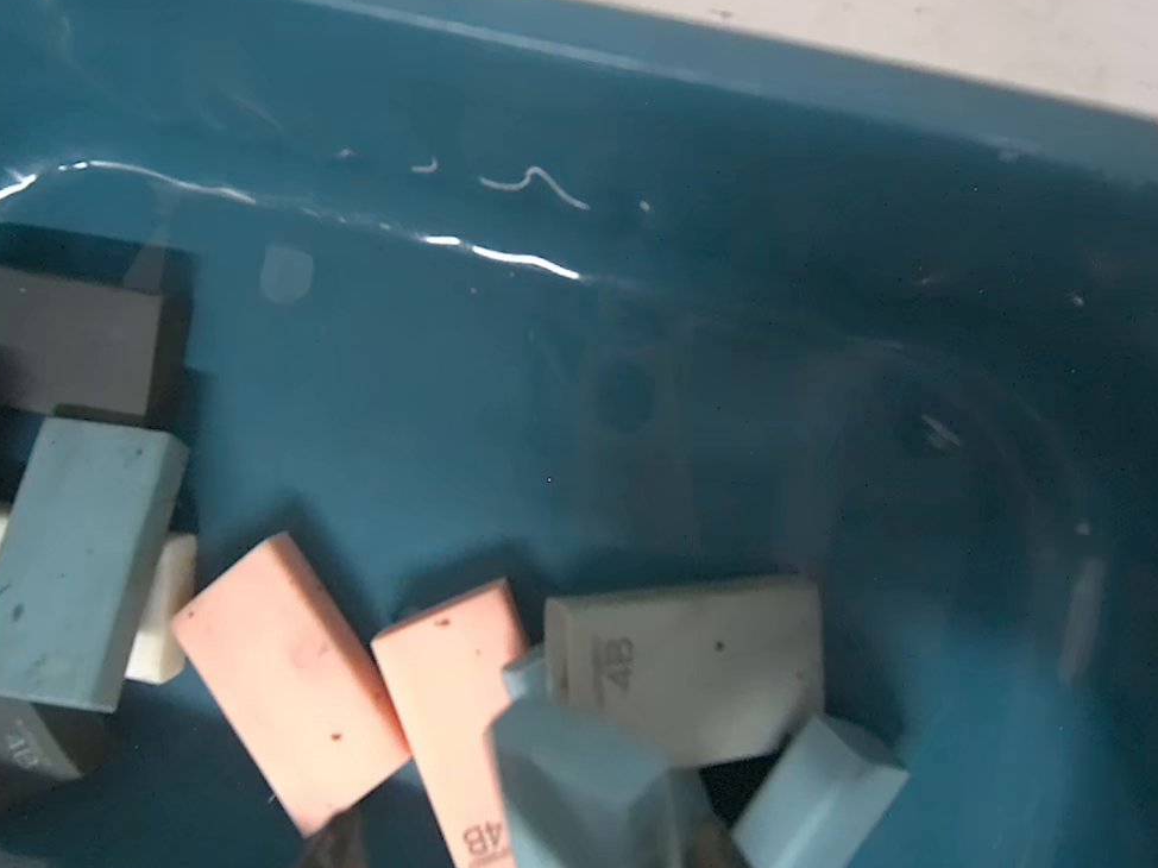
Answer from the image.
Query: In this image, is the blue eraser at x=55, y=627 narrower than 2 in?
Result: yes
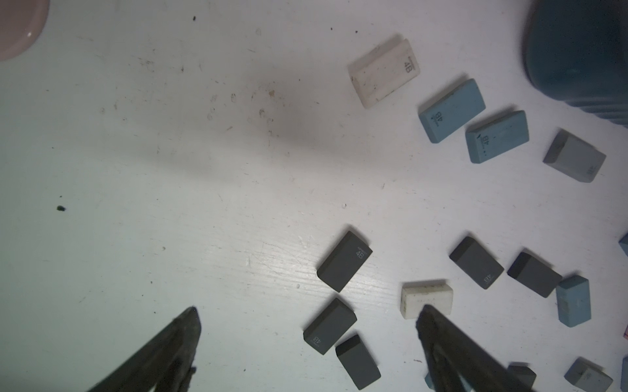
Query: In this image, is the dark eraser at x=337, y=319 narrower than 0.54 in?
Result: no
